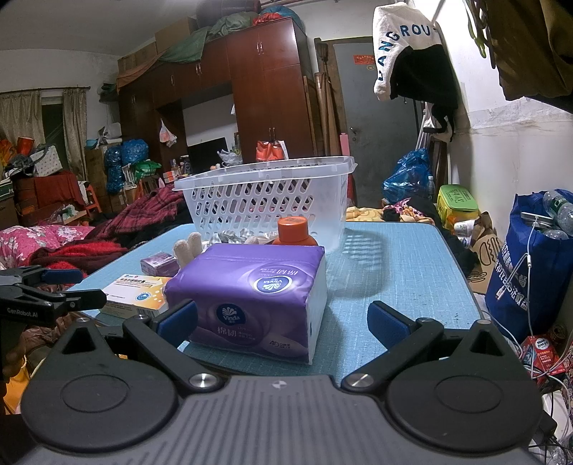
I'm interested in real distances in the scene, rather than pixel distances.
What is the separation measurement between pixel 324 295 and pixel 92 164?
3.966m

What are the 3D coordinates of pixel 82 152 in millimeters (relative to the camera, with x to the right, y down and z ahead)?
(-2858, -1249, 2848)

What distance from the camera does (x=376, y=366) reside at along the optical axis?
6.2 cm

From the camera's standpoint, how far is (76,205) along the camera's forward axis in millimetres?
2478

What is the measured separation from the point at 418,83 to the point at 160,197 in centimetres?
160.6

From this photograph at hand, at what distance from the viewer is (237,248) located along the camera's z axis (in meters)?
0.251

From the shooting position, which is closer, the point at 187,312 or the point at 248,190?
the point at 187,312

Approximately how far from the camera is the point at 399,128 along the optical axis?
7.899 feet

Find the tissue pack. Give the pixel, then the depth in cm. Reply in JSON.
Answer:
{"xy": [250, 297], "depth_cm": 17.7}

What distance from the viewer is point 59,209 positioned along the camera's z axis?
216.3 cm

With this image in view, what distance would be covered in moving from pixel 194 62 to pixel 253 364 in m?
3.269

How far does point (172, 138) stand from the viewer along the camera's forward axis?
3074mm

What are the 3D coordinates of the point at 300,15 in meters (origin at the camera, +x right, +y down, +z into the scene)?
(0.196, -2.706, 2.371)

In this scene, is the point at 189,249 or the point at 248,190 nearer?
the point at 189,249

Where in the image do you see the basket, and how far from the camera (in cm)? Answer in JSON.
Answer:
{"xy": [265, 201], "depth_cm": 36.9}

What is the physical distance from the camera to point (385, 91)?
1112 millimetres

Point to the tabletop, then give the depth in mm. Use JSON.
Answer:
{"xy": [393, 272], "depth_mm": 311}

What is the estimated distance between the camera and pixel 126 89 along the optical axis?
2.844 meters

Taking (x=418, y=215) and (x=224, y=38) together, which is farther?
(x=224, y=38)

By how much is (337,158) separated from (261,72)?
2432 mm
